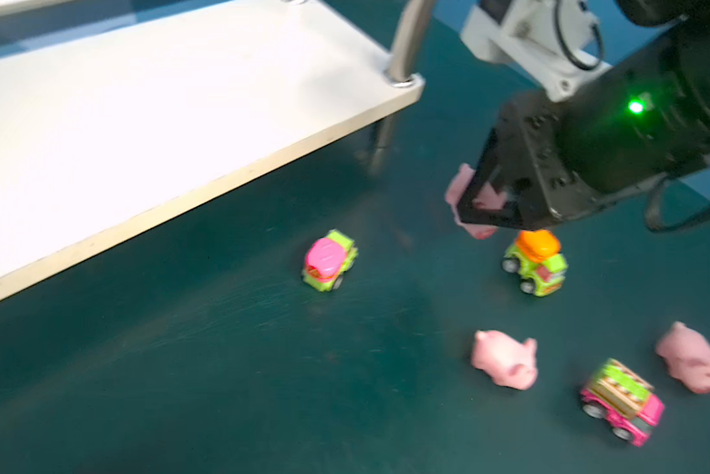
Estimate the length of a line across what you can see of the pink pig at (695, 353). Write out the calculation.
Actual size: about 3.7 cm
Opposite edges: (679, 380), (705, 339)
Size in the image = sqrt((705 - 679)^2 + (380 - 339)^2) = 49 px
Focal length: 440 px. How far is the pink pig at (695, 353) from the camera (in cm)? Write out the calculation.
Depth = focal length * actual size / size in the image = 440 * 3.7 / 49 = 33.2 cm
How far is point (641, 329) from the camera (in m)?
0.380
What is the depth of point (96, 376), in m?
0.290
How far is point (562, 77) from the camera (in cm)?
23.8
